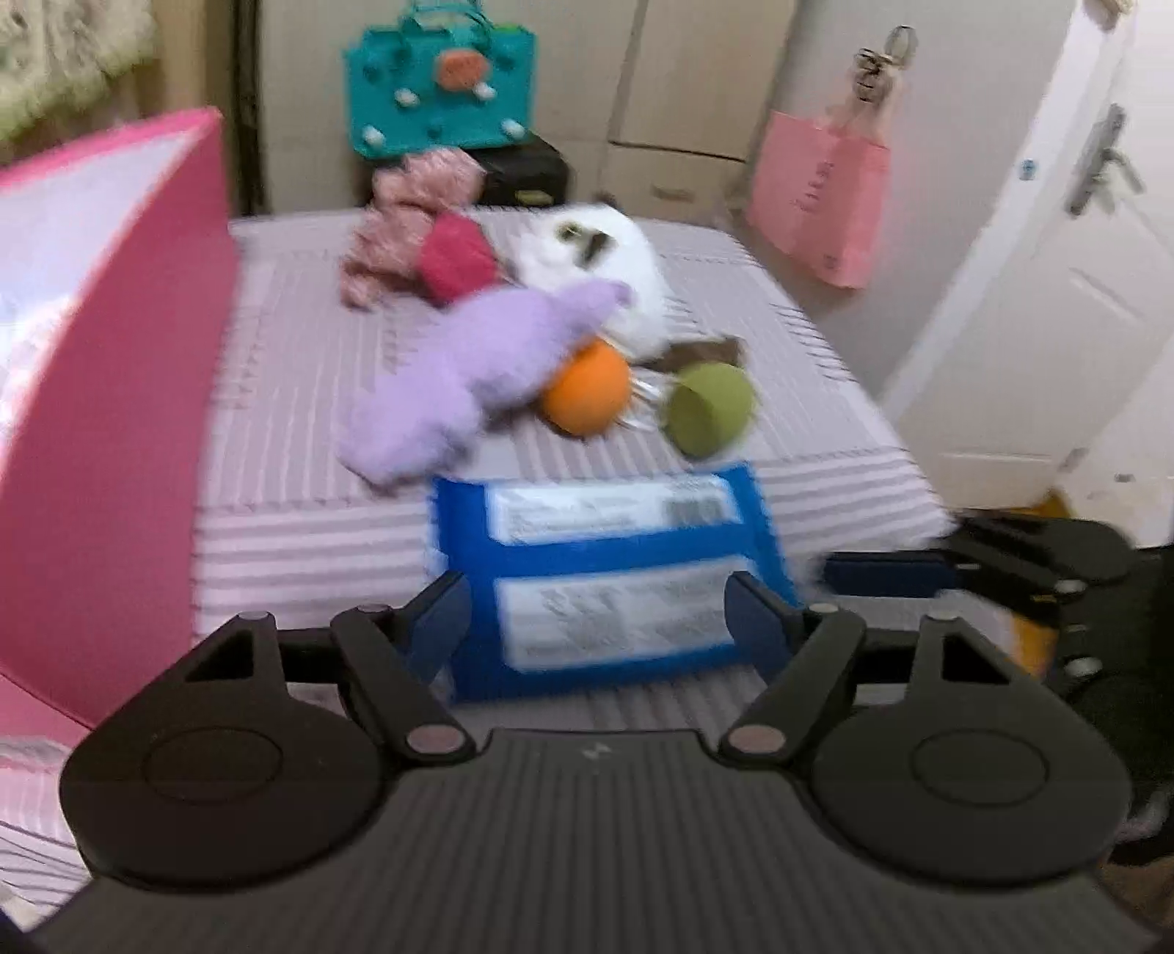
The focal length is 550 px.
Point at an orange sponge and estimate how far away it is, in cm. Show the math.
Pixel: (588, 392)
Endpoints: (555, 426), (623, 358)
Span in pixels = sqrt((623 - 555)**2 + (426 - 358)**2) = 96 px
Real span ~ 4.1 cm
Distance from the camera = focal length * real span / span in pixels = 550 * 4.1 / 96 = 23.5 cm
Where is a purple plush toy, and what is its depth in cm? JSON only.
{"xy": [486, 356], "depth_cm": 19.4}
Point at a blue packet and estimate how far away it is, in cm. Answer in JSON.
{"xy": [593, 581], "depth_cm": 18.3}
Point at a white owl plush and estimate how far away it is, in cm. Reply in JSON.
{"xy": [572, 243], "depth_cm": 23.3}
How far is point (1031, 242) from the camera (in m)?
0.600
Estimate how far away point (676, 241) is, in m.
0.407
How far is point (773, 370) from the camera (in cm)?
31.2
